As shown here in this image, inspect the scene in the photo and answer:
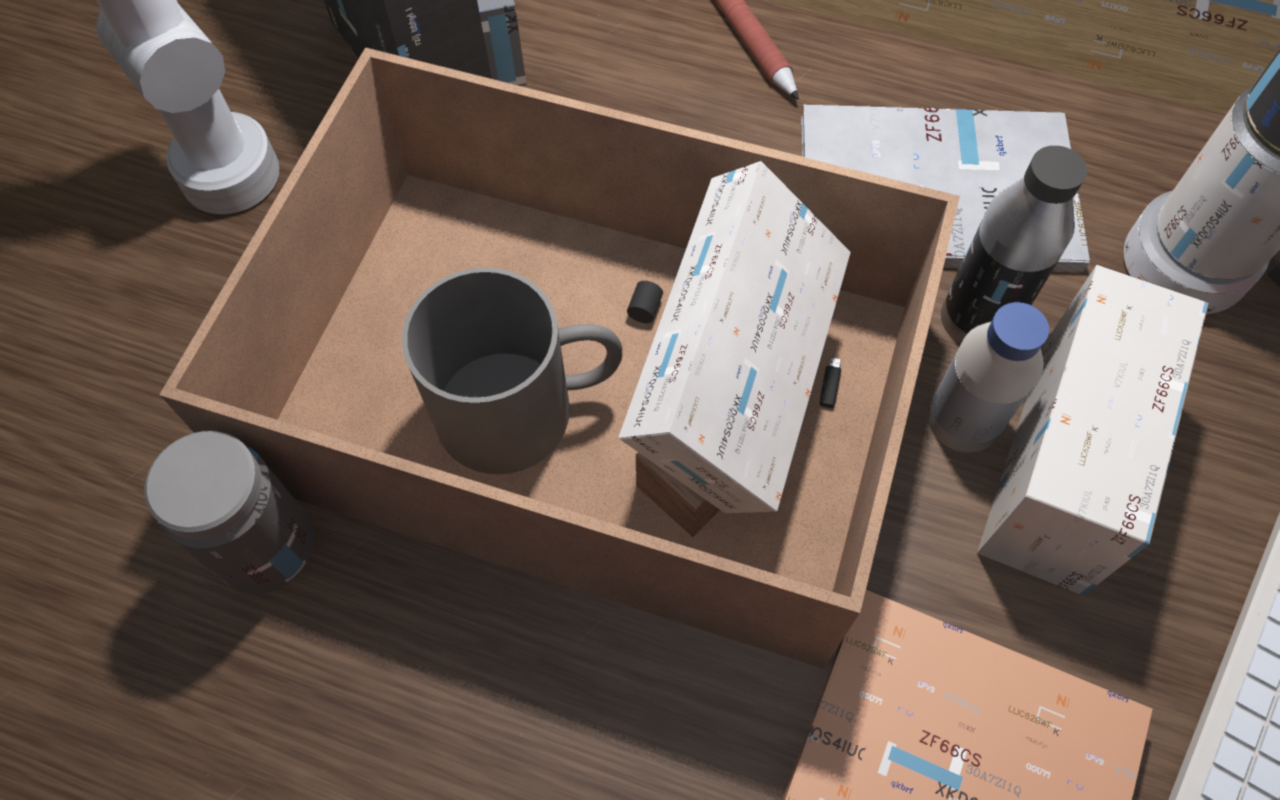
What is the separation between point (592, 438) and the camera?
2.236 feet

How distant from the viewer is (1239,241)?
2.147 ft

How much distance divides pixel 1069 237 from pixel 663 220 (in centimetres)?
25.9

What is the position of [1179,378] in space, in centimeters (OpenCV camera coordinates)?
(30.1, -1.2, 59.4)

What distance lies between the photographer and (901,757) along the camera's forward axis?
573mm

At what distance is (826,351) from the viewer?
2.325 ft

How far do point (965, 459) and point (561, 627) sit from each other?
27.5cm

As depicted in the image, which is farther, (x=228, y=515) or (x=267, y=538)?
(x=267, y=538)

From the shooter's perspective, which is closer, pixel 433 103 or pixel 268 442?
pixel 268 442

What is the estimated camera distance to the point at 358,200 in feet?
2.340

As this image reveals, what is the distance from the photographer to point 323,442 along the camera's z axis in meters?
0.553

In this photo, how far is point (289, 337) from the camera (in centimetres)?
67.4

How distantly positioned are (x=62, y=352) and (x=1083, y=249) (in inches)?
27.42

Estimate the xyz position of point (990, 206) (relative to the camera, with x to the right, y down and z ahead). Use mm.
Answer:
(206, -114, 625)

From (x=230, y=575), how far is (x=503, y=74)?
0.419 m

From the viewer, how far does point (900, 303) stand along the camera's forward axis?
2.367ft

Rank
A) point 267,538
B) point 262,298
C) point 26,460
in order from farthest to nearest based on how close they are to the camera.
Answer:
point 26,460
point 262,298
point 267,538
